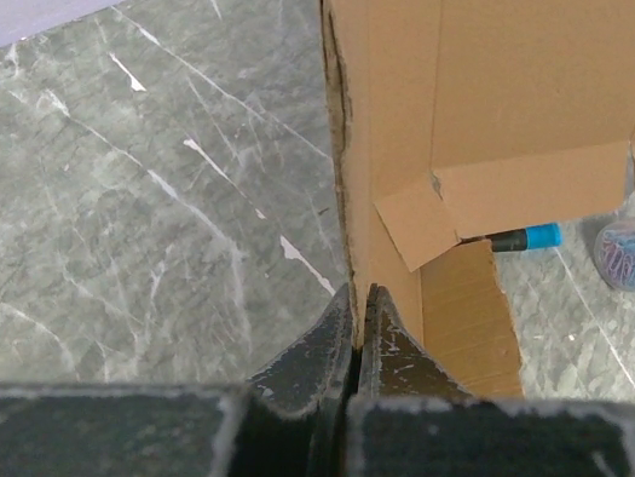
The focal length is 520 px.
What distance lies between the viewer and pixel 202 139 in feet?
1.43

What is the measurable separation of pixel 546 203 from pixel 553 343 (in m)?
0.11

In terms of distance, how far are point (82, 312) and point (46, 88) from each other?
0.20 meters

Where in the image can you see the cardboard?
(531,61)

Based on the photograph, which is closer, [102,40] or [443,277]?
[443,277]

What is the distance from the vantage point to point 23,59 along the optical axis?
1.483 ft

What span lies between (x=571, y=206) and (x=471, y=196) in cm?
8.9

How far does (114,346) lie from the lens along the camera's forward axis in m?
0.35

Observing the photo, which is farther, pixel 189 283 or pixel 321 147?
pixel 321 147

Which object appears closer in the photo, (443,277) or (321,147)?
(443,277)

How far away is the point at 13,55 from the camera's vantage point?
454 millimetres

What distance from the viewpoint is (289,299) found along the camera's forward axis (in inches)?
14.91

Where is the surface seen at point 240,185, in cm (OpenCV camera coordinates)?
(-5.9, -4.1, 41.8)

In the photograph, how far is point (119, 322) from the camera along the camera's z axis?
0.36 m

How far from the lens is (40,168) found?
40.8 cm

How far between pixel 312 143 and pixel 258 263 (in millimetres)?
119

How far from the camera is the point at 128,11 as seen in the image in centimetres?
49.0

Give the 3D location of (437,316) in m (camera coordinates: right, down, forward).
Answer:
(0.082, 0.053, 0.348)
